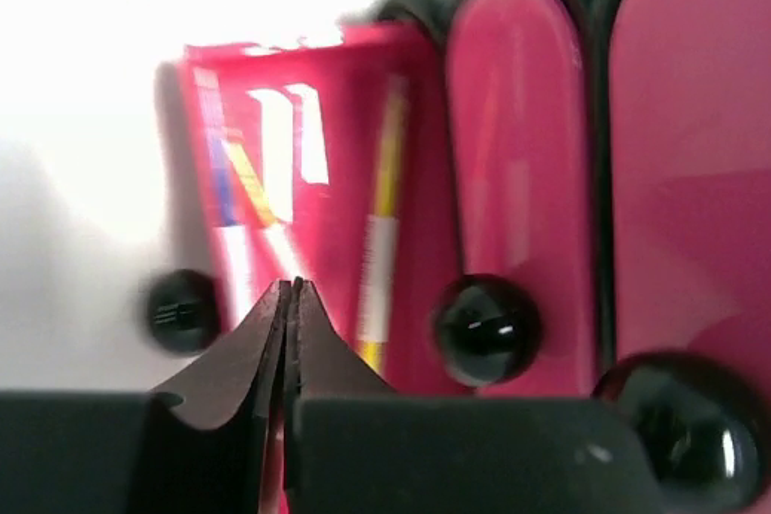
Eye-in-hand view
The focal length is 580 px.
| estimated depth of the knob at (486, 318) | 15.2 centimeters. |
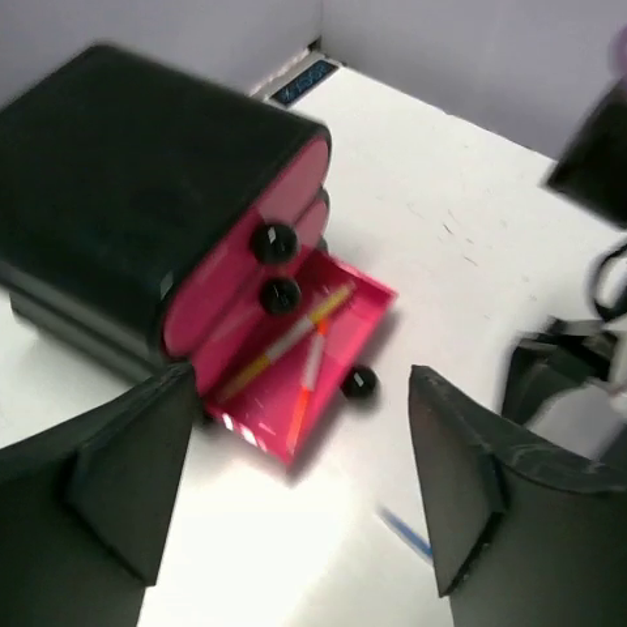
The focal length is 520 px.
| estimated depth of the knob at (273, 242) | 31.1 centimeters. |
